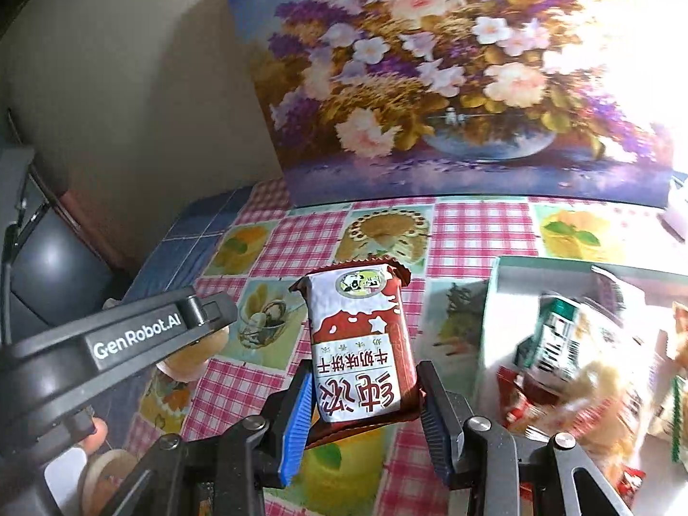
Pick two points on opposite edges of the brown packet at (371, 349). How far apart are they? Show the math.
Real size ≈ 3.8 cm
Endpoints: (312, 356), (410, 345)
Size in the image = √((410 - 312)² + (356 - 345)²) = 99 px
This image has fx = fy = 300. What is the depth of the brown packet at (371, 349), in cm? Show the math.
Depth = focal length · real size / size in the image = 300 · 3.8 / 99 = 11.5 cm
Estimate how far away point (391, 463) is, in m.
0.203
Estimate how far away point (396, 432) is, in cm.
21.8
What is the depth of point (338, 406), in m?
0.100
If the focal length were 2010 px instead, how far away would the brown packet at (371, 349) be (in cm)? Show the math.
Depth = focal length · real size / size in the image = 2010 · 3.8 / 99 = 77.2 cm
